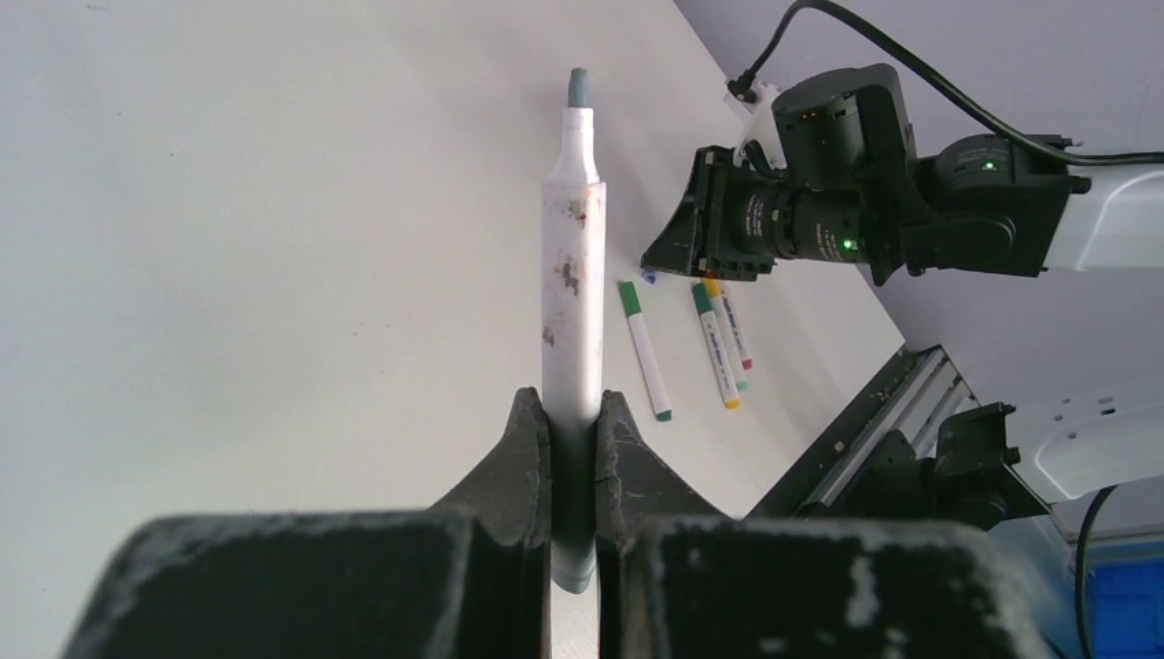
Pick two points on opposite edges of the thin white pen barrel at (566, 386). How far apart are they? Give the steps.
Actual span ~ 1.2 cm
Edges: (541, 386), (601, 386)
Apparent span = 601 - 541 = 60 px
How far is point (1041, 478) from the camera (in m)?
0.438
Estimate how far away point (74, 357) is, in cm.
29.0
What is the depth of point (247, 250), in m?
0.358
